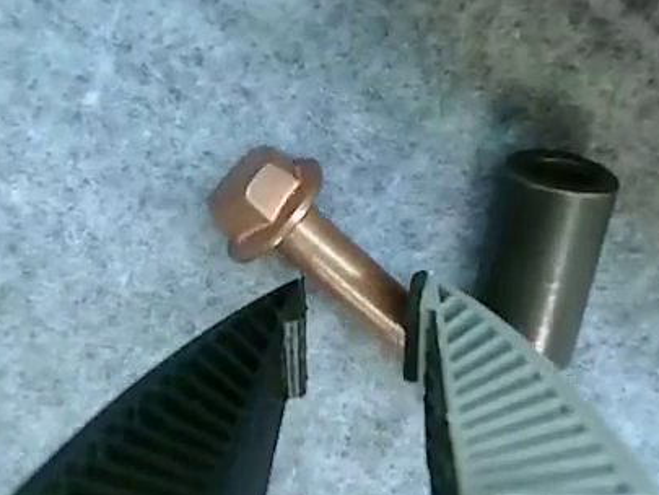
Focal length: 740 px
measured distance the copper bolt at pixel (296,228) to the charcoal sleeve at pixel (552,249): 3.9 centimetres
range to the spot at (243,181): 11.5 centimetres
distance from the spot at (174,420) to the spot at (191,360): 1.2 centimetres
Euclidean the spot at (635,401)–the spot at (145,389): 9.1 centimetres
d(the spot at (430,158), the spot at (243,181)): 3.0 centimetres
